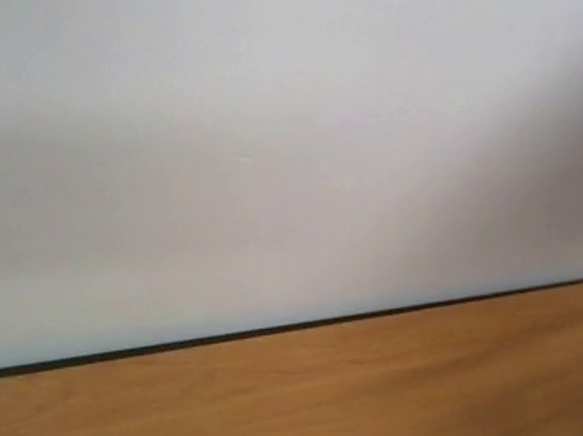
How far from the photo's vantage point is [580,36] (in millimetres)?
424

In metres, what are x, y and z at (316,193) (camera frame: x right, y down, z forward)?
(0.018, -0.017, 0.461)

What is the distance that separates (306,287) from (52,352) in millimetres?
198

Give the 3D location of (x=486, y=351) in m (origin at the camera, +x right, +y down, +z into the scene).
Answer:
(0.180, 0.123, 0.588)

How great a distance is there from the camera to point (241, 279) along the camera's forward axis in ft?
1.661

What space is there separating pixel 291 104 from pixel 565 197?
295 millimetres

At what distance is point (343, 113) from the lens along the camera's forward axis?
414mm

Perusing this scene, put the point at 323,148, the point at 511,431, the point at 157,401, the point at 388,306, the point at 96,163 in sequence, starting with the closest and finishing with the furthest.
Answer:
the point at 96,163 → the point at 323,148 → the point at 157,401 → the point at 511,431 → the point at 388,306

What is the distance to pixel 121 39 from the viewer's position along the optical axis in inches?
13.25

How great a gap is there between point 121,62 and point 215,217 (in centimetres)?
13.4

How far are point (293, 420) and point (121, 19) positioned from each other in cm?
31.8

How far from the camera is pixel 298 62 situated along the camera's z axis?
377 millimetres

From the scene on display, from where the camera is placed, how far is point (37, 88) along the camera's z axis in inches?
13.51

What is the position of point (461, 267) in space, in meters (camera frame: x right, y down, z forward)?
(0.157, 0.046, 0.593)

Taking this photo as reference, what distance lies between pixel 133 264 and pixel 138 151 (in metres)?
0.100

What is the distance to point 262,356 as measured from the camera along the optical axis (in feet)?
1.770

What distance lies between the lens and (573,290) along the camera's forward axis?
66.8cm

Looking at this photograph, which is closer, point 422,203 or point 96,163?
point 96,163

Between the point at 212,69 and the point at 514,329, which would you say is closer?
the point at 212,69

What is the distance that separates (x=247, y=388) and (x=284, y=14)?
293 mm

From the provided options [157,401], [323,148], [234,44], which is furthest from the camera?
[157,401]

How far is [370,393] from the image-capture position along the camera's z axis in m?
0.533

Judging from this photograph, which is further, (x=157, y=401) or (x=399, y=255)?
(x=399, y=255)
